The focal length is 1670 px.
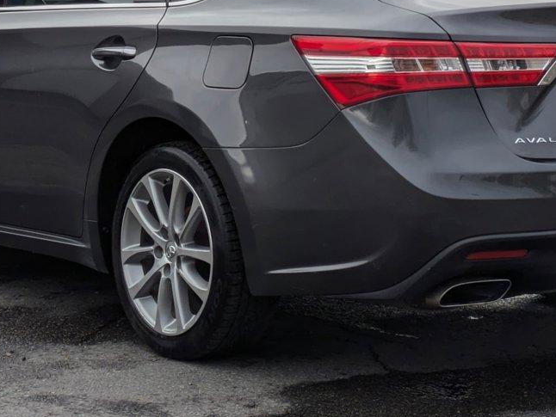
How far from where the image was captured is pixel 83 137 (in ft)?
18.5

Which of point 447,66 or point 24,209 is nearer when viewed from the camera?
point 447,66

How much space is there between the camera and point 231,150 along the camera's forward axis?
5.08 metres

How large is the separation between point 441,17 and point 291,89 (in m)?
0.49

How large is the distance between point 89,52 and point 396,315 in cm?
154

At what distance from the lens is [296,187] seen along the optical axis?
4955 mm

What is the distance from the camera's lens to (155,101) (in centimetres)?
532

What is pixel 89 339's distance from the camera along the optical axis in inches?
229

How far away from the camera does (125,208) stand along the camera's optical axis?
18.2 feet

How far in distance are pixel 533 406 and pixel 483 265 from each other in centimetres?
51

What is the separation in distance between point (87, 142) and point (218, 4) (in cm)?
71

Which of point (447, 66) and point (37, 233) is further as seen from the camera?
point (37, 233)

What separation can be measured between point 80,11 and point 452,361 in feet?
5.73

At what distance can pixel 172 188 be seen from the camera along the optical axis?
5375mm

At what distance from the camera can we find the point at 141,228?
18.2 feet

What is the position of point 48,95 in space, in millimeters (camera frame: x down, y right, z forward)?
(-394, -796, 5770)

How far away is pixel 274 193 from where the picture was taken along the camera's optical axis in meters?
5.00

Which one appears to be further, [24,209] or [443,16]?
[24,209]

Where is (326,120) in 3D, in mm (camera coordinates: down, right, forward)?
(-256, 142, 4870)

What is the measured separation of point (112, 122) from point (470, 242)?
1.38 m

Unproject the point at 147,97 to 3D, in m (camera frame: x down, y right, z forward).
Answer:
(-0.36, -0.42, 5.35)
